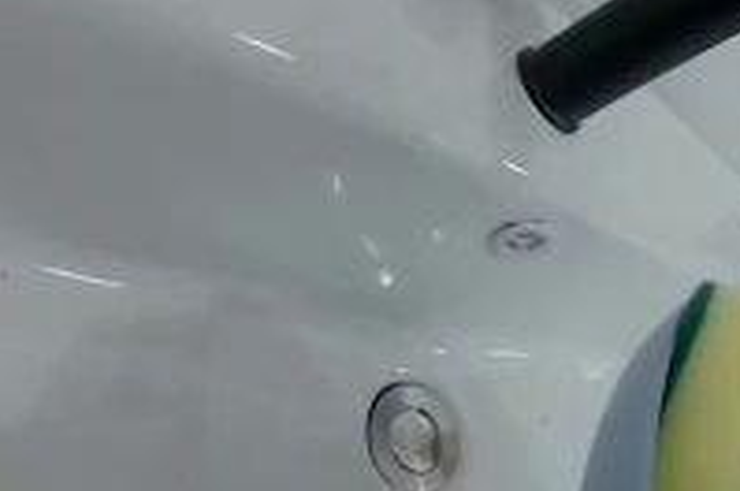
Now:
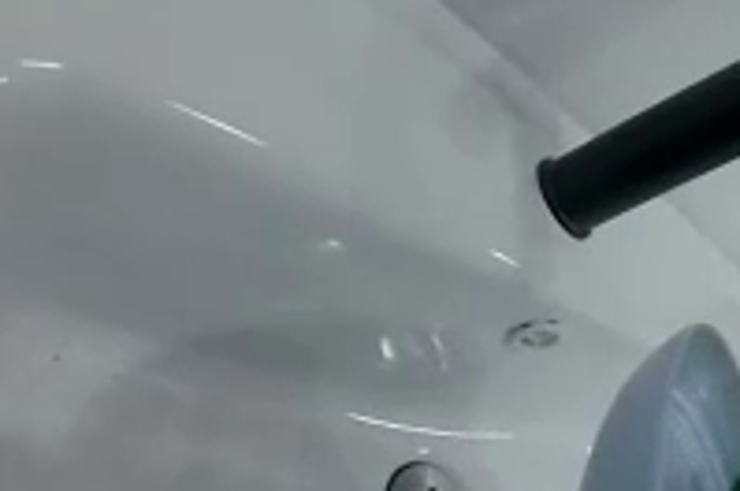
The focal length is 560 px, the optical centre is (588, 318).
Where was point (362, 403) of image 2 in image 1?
[338, 321]
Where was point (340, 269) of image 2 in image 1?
[299, 166]
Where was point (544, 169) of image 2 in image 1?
[524, 59]
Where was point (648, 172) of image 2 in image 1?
[639, 53]
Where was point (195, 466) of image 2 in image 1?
[160, 393]
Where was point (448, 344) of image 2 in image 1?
[427, 254]
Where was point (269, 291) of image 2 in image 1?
[225, 196]
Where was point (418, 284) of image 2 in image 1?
[387, 182]
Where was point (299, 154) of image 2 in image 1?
[241, 33]
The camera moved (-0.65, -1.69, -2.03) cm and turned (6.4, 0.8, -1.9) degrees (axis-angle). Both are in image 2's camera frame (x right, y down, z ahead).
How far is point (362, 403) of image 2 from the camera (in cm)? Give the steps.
Same point in image 1: (338, 321)
Lens distortion: too large to triangulate
Depth by eye ≈ 27.2 cm
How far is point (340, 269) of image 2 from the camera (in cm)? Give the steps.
Same point in image 1: (299, 166)
Lens distortion: too large to triangulate
Depth by eye ≈ 19.9 cm
